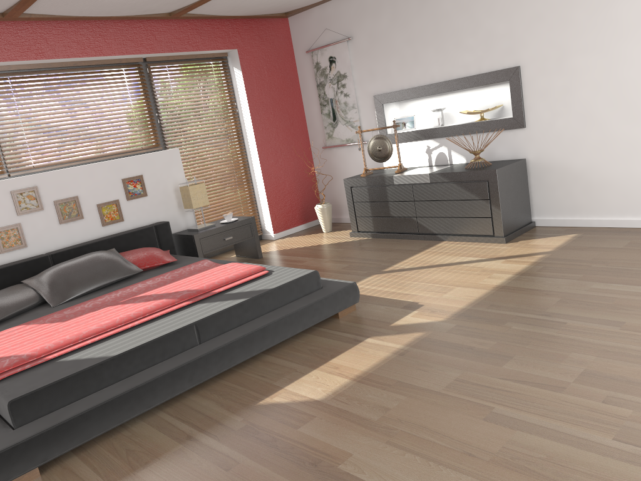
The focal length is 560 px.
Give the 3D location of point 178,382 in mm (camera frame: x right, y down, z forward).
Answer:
(-692, 689, 2698)

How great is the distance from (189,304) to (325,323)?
0.83 meters

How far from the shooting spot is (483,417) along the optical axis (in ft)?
7.09

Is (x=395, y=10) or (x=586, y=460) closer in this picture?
(x=586, y=460)

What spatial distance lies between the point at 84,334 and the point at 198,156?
3.22m

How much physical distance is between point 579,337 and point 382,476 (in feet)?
4.33

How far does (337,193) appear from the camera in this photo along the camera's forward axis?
6552mm

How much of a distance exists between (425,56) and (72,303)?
3.73 m

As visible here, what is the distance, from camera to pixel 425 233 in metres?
5.10

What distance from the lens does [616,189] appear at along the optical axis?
14.2ft

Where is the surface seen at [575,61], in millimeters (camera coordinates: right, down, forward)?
(1972, -1386, 4291)

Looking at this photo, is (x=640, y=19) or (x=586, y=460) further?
(x=640, y=19)

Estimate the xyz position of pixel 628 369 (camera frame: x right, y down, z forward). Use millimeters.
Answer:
(1287, 537, 2318)

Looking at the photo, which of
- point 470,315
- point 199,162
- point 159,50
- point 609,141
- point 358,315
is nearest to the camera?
point 470,315

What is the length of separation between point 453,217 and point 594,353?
242 cm

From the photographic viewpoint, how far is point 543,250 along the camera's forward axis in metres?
4.13

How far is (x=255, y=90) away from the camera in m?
6.08

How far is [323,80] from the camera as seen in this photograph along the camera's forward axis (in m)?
6.20

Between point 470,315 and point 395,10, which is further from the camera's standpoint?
point 395,10

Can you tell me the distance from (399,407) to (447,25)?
380 cm

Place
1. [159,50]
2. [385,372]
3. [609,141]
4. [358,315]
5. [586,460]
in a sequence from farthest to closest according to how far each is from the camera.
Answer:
[159,50]
[609,141]
[358,315]
[385,372]
[586,460]

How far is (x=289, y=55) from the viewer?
6387 mm

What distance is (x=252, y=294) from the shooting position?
10.6 feet
